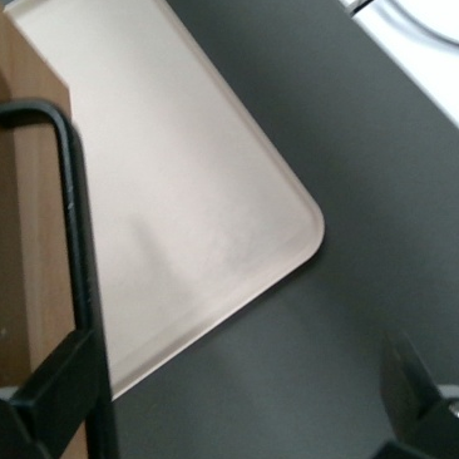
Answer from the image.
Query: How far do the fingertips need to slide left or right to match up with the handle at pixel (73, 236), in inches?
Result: Left 2.2 in
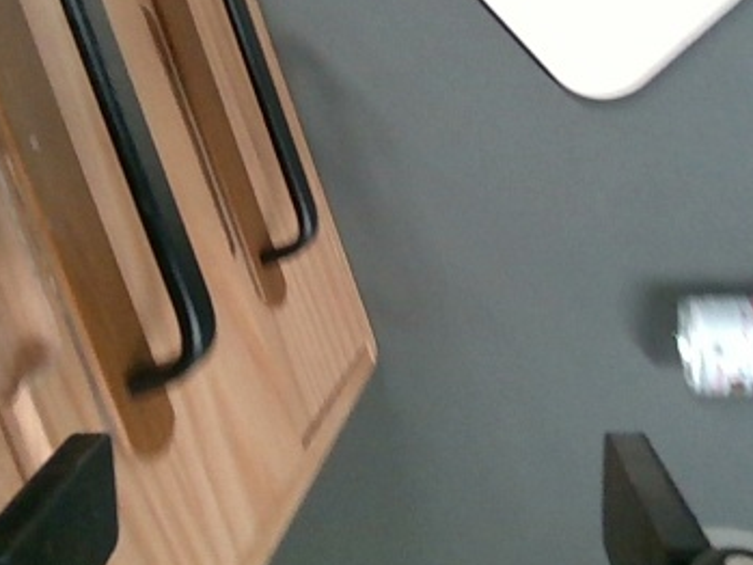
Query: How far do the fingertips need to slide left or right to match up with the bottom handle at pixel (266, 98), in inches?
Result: Left 2.3 in
